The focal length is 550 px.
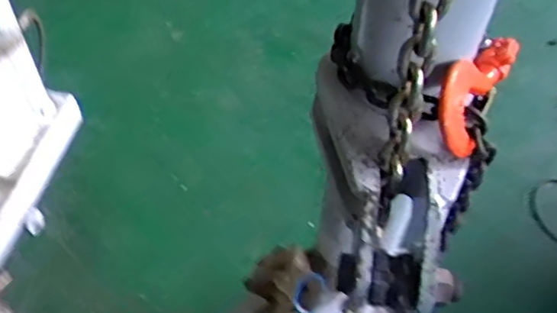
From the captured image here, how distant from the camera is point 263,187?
1779 millimetres

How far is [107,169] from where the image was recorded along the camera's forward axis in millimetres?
1930

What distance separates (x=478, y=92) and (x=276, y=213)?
4.235ft

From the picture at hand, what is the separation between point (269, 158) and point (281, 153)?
43 mm

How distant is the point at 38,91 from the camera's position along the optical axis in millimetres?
1442

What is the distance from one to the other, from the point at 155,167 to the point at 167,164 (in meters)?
0.051

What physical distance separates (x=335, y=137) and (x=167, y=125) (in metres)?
1.432

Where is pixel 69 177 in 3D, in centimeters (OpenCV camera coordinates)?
(-70.6, 7.1, 184.1)

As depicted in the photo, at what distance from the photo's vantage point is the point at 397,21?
20.01 inches

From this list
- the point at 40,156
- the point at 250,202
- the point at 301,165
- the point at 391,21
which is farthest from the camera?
the point at 250,202

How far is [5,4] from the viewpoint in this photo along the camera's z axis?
125.8cm

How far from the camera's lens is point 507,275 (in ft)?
5.378

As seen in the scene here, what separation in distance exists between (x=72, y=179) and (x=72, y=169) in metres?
0.035

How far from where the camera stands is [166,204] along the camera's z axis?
1.947 m

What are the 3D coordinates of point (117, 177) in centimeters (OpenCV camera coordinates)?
(-57.1, 7.4, 193.3)

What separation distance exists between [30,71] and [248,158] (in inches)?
26.84

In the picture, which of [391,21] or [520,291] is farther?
[520,291]

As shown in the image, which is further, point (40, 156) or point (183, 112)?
point (183, 112)

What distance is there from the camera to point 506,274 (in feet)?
5.376

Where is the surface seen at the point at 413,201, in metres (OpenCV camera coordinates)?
(0.152, 0.051, 0.618)

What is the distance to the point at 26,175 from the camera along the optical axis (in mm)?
1451

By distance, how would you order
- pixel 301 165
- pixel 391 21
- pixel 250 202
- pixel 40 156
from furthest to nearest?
pixel 250 202 > pixel 301 165 > pixel 40 156 > pixel 391 21

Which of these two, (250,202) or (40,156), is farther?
(250,202)
